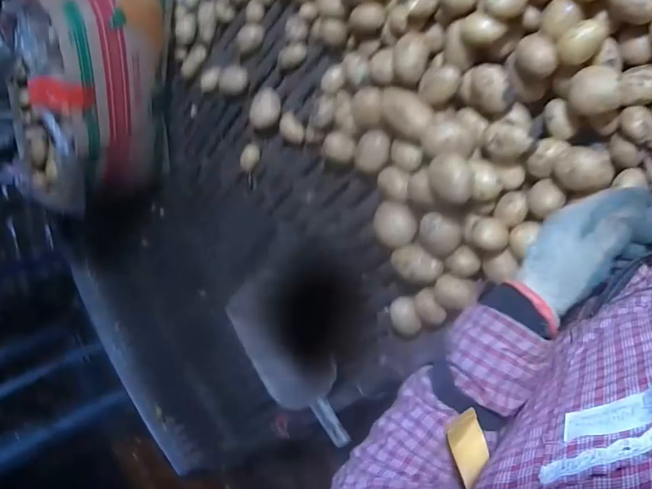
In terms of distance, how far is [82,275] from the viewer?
4.451 ft

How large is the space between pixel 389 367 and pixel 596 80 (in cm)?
49.5

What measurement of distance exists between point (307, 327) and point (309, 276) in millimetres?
85

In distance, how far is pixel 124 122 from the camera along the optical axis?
75.4 cm

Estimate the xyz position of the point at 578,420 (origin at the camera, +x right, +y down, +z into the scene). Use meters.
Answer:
(0.130, 0.094, 0.208)

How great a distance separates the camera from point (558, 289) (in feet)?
1.104

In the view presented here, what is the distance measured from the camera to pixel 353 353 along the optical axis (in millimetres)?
715

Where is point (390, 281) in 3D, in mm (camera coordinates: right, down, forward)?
(93, 54, 675)

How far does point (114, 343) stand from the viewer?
133.0 cm

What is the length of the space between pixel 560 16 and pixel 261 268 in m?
0.614

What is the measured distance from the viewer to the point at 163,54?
0.807 m

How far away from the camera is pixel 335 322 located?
0.727m

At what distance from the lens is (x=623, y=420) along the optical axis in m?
0.188

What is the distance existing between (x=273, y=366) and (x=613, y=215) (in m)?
0.631

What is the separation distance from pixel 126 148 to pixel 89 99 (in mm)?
134

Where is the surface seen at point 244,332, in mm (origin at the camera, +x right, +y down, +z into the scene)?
(-154, 159, 852)

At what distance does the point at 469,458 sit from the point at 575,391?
89mm

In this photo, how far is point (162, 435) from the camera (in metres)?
1.262
